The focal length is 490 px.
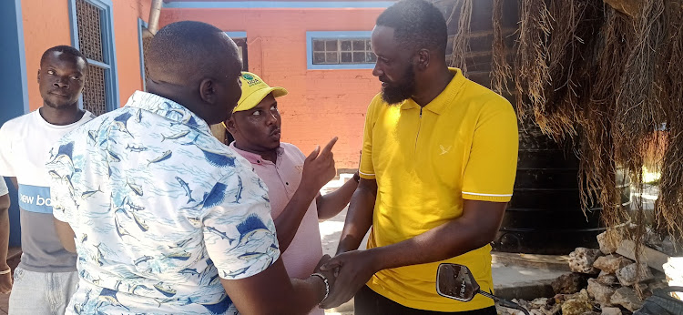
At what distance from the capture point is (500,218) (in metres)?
1.73

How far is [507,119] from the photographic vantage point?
173 cm

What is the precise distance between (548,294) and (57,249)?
3.75 meters

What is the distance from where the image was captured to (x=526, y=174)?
15.5ft

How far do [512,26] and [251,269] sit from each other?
3579 millimetres

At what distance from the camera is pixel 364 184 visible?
221 centimetres

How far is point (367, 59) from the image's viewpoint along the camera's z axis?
10562mm

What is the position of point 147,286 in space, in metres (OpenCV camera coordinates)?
(-0.46, 0.30, 1.16)

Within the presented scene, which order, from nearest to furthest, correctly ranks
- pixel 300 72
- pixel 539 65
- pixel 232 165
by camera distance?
pixel 232 165
pixel 539 65
pixel 300 72

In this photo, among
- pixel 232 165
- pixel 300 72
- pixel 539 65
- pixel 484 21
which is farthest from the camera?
pixel 300 72

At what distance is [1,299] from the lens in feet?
12.8

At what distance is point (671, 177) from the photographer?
7.96ft

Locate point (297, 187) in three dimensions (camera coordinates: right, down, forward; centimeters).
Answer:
(-18, 12, 195)

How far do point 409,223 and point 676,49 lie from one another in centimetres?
153

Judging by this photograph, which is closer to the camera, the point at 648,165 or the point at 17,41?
the point at 648,165

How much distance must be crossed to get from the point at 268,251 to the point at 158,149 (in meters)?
0.34

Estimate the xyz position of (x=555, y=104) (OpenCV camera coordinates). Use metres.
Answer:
(1.52, -0.38, 3.50)

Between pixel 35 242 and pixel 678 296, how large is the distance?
3.57 metres

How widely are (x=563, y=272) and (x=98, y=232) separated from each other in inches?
171

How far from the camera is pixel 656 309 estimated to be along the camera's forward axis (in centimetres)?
214

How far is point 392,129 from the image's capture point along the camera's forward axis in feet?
6.55

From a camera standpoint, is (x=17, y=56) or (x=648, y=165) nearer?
(x=648, y=165)

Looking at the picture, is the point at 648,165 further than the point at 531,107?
No
